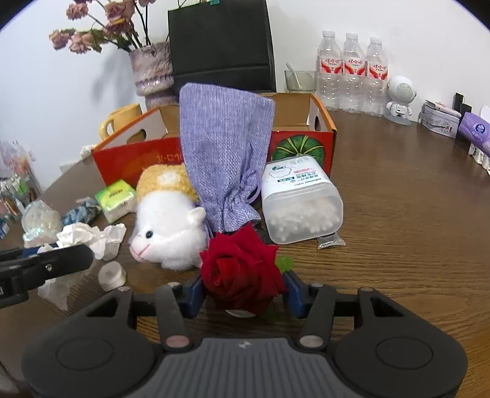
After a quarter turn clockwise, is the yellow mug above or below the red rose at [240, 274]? Above.
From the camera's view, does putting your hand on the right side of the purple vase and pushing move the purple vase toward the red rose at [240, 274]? No.
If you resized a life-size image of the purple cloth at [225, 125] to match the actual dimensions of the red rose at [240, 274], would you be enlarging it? No.
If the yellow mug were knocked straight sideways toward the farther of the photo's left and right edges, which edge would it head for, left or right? Right.
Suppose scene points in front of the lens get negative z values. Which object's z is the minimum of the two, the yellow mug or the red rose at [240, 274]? The yellow mug.
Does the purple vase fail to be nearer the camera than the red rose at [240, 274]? Yes.
